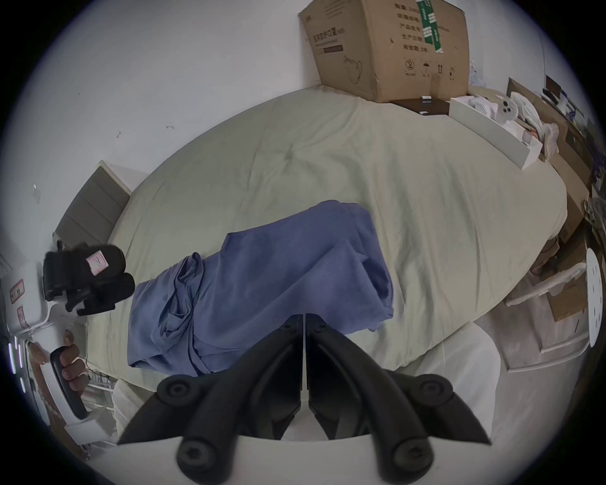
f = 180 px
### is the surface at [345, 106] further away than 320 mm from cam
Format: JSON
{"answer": true}

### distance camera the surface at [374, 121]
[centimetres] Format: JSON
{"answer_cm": 36.4}

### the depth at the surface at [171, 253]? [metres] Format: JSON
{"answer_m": 0.308}

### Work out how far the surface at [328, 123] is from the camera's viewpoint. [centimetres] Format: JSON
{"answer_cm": 40.3}

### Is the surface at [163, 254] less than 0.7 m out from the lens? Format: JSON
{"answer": true}

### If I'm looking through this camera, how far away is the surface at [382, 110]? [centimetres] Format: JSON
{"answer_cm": 39.7}

